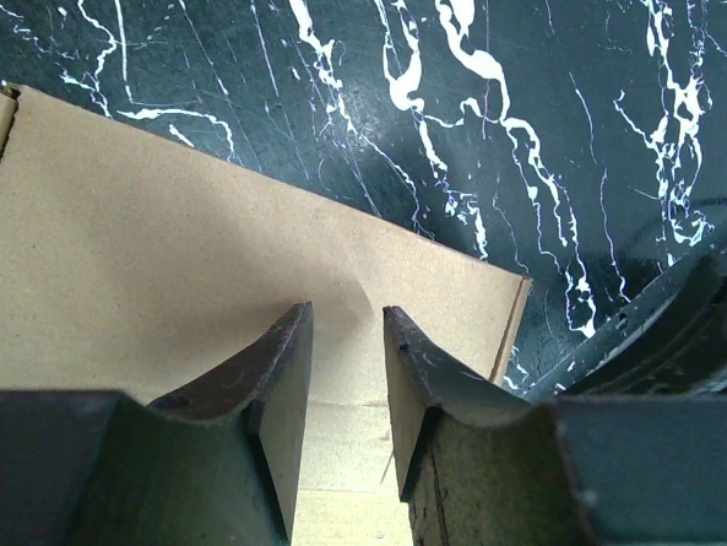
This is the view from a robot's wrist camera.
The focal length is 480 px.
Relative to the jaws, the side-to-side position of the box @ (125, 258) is 0.058 m to the left.
